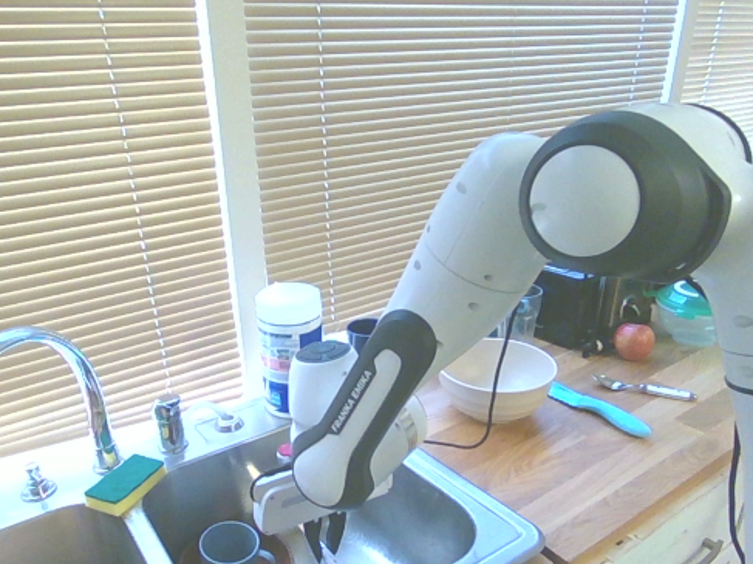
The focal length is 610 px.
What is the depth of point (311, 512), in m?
0.82
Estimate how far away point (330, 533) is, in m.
0.87
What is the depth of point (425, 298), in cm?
53.8
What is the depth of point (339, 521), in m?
0.86
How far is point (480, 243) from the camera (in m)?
0.49
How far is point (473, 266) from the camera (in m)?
0.51
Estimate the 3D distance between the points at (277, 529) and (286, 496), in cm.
5.2
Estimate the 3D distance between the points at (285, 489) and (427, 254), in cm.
39.0
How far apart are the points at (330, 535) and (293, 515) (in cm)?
9.6
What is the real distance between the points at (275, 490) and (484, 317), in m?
0.38
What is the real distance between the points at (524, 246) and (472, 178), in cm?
6.9
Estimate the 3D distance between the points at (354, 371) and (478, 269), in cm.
15.0
